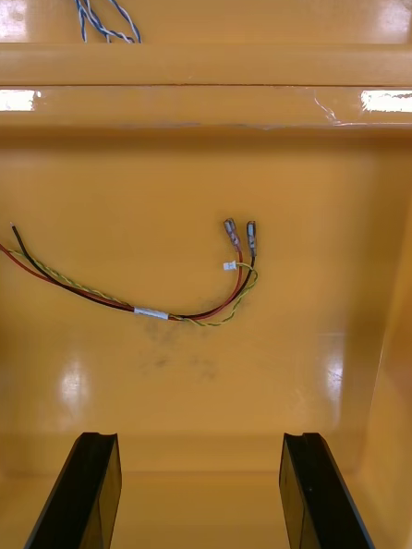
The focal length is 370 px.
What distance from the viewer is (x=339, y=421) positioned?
0.960 feet

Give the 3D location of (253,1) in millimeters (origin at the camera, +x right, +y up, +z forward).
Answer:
(25, 145, 189)

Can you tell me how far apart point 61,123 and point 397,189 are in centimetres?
19.7

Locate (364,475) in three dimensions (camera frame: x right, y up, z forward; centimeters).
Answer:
(13.0, -16.5, 30.1)

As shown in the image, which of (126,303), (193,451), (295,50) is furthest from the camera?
(193,451)

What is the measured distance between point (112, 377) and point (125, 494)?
0.335 ft

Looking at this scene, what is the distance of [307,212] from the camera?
232 millimetres

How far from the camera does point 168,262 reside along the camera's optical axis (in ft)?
0.79

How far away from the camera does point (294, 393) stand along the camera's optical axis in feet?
0.92

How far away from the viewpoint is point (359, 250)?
9.51 inches

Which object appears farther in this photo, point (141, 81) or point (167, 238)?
point (167, 238)

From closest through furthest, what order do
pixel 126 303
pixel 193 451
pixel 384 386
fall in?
1. pixel 126 303
2. pixel 384 386
3. pixel 193 451

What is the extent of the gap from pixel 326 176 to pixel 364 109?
74mm

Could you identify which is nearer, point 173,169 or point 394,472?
point 173,169

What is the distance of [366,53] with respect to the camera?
14.3 centimetres

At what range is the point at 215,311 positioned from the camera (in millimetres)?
253

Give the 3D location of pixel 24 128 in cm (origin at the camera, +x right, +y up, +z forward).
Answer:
(-7.9, 6.4, 15.5)

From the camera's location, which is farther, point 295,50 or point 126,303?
point 126,303

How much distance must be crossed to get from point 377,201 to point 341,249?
3.7 centimetres

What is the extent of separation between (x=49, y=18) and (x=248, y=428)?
0.993 feet

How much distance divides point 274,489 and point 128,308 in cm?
19.3

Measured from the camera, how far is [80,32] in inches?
7.56

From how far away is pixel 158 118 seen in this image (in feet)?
0.49
